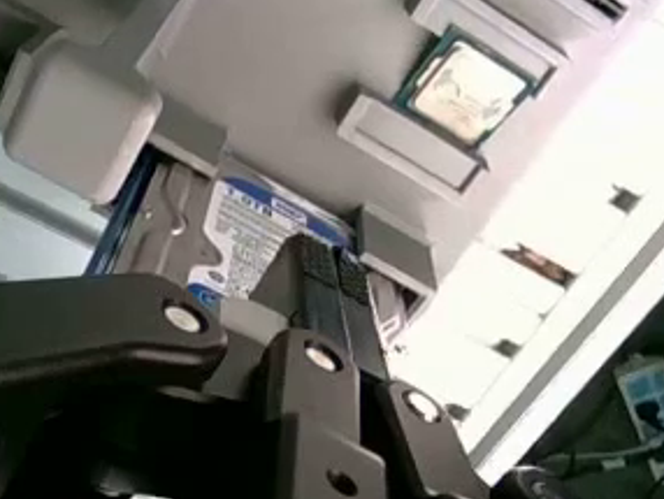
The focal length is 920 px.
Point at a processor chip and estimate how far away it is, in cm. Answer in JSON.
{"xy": [465, 93], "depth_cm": 33.0}
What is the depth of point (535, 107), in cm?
33.8
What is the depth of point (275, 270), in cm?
16.4
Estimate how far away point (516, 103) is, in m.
0.329
